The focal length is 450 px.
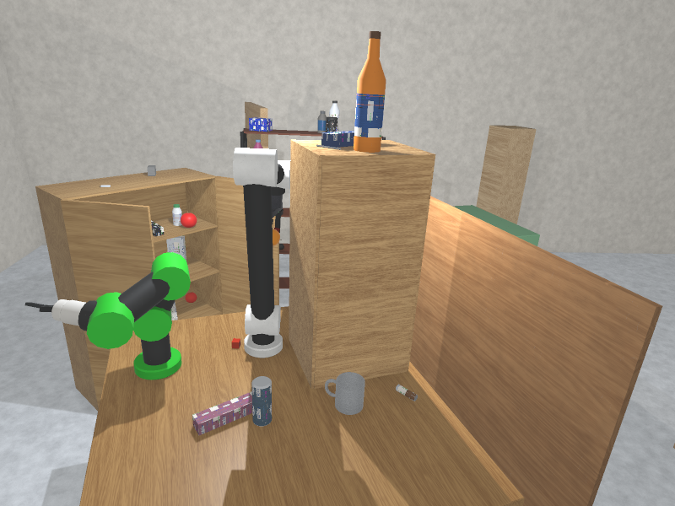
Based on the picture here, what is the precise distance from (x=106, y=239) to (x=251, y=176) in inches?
35.09

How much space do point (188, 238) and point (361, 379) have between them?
1.615 m

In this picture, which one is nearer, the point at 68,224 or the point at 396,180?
the point at 396,180

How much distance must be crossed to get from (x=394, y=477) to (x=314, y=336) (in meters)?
0.436

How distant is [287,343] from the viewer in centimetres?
162.5

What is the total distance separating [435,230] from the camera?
1735mm

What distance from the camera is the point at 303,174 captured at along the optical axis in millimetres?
1284

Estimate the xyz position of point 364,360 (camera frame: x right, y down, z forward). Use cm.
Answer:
(8.5, 34.3, 142.2)

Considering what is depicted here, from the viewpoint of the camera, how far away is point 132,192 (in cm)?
223.9

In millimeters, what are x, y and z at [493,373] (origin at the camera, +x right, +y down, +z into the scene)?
(514, 397, 1476)

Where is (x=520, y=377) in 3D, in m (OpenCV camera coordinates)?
(0.555, 0.378, 1.356)

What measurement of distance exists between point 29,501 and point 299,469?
1278 mm

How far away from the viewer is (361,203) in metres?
1.219

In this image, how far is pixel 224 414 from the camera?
1221 mm

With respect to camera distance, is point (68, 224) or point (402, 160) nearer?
point (402, 160)

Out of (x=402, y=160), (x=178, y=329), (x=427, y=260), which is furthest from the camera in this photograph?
(x=427, y=260)

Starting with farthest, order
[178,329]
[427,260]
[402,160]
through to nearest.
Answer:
1. [427,260]
2. [178,329]
3. [402,160]

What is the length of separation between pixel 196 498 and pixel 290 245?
778 millimetres

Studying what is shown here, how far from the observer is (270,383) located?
1.206 meters

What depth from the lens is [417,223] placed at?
130.3 centimetres

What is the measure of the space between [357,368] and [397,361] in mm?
144

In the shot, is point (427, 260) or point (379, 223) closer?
point (379, 223)

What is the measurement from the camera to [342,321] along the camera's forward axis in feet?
4.393
